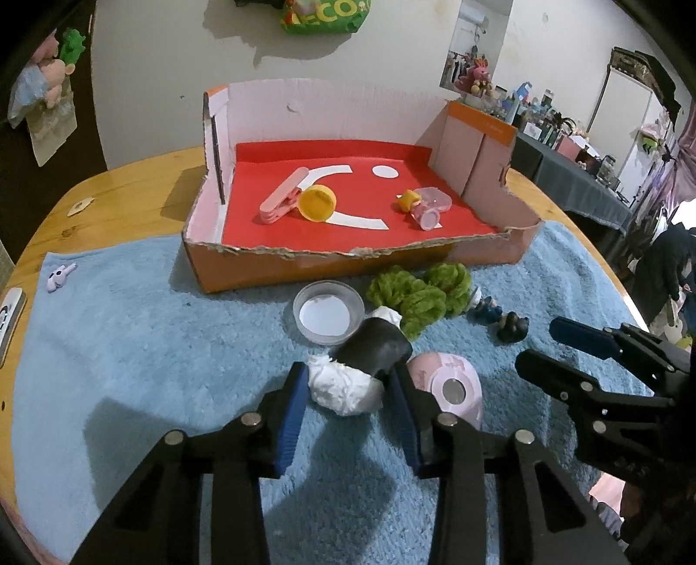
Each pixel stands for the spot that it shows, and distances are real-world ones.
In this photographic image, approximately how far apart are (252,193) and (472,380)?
243mm

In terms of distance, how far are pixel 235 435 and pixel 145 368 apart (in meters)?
0.100

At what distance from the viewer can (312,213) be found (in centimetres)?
20.8

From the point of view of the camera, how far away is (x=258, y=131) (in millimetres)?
247

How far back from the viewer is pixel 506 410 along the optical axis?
134 mm

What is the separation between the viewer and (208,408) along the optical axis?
0.117 metres

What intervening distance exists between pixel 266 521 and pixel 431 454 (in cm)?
8.7

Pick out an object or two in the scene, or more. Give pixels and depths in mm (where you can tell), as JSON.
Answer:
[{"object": "blue towel", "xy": [131, 348], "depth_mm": 125}, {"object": "wooden table", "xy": [131, 183]}, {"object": "black-and-white plush toy", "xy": [361, 370], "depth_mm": 124}]

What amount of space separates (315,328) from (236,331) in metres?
0.047

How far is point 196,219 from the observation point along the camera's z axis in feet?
0.459

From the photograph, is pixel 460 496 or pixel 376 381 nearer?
pixel 460 496

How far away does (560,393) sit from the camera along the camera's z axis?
3.83 inches

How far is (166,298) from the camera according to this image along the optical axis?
151 mm

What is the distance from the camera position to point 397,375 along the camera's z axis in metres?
0.106

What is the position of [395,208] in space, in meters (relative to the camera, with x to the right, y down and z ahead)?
(0.045, -0.090, 0.246)

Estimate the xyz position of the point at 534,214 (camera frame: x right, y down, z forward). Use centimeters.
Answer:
(17.0, -8.0, 19.2)

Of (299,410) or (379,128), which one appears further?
(379,128)

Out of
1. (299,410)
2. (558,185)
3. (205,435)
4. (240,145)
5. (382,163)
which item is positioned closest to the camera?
(205,435)
